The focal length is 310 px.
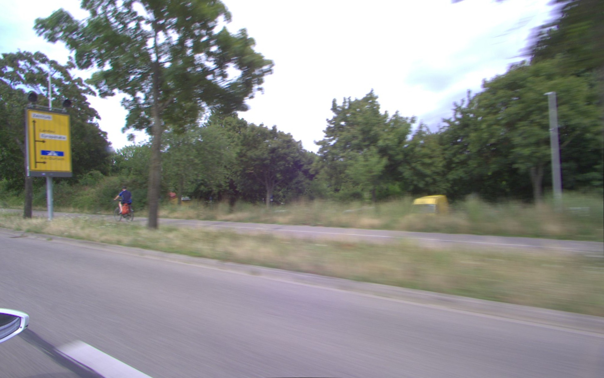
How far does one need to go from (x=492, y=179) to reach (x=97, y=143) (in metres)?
31.0

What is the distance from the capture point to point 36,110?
48.9ft

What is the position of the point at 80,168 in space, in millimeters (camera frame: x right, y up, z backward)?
(-26452, 3011, -36817)

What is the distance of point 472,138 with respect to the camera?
76.4 ft

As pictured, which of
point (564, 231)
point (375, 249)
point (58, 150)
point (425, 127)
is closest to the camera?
point (375, 249)

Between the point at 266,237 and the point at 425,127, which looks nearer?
the point at 266,237

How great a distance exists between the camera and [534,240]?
28.8 ft

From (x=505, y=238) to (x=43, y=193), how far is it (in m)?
39.6

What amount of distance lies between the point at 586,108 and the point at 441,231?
13.5 metres

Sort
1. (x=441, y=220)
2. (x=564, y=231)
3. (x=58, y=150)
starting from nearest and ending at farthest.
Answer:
(x=564, y=231) < (x=441, y=220) < (x=58, y=150)

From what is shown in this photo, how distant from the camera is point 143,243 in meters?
8.72

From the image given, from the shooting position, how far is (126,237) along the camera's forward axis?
9.49m

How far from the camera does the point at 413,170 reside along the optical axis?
92.4 feet

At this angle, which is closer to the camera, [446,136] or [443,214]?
[443,214]

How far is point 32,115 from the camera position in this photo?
48.6ft

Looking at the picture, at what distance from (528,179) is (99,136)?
3051 centimetres

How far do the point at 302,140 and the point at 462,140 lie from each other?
16801 millimetres

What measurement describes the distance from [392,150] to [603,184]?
13.2m

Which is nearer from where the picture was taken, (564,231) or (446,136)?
(564,231)

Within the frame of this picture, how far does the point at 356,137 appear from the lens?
24.7 meters

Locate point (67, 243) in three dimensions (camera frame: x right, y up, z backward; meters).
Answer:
(-8.08, -1.59, -10.63)

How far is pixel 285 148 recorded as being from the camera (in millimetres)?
31739

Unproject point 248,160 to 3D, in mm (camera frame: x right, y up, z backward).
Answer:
(-5549, 3417, -31917)
